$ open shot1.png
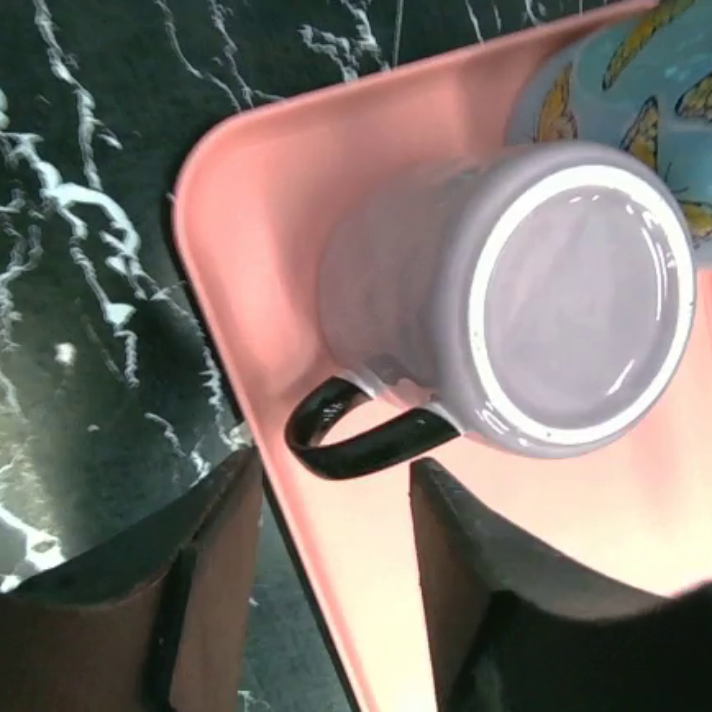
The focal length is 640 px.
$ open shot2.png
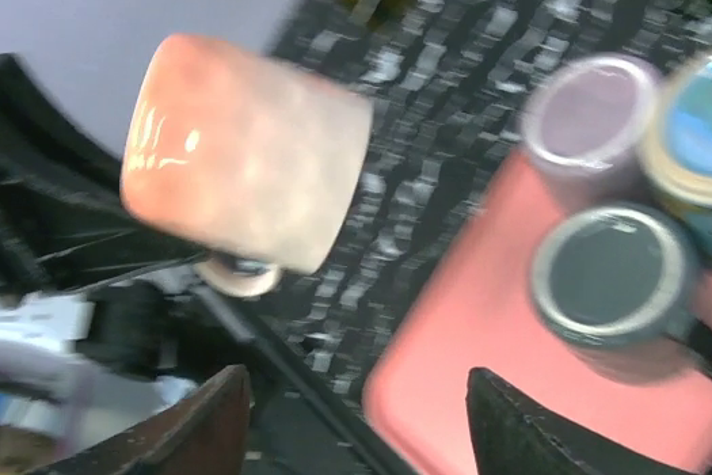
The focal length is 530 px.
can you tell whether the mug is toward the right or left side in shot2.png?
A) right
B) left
B
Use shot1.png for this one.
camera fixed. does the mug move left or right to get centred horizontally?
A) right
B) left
B
